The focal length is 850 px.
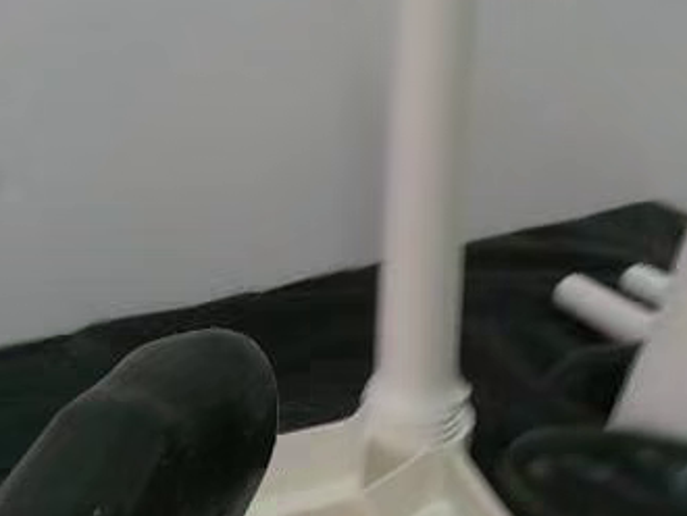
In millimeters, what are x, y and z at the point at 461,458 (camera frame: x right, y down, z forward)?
(50, 85, 352)

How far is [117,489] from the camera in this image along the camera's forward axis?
6.6 centimetres

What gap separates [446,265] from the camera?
0.320 metres

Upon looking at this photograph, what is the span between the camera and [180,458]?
0.073 m

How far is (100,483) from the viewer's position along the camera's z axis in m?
0.066

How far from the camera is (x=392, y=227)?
1.056ft

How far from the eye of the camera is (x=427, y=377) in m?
0.330

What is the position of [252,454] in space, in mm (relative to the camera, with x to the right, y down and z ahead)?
(-9, 21, 90)

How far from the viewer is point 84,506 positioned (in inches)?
2.52

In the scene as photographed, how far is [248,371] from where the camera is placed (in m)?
0.094

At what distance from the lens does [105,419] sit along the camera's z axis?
7.3 centimetres

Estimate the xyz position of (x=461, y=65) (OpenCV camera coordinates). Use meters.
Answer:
(0.042, -0.068, 0.301)
